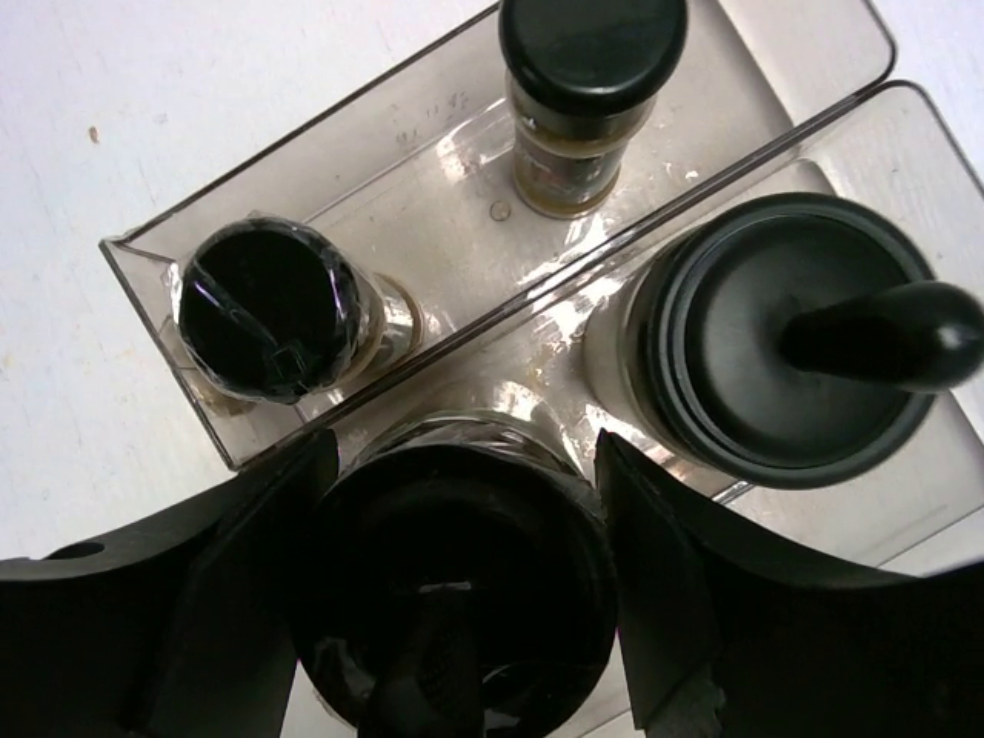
width of the black-capped jar at column 282, row 322? A rough figure will do.
0.04 m

the depth at the black-capped jar at column 282, row 322? A rough figure will do.
0.13 m

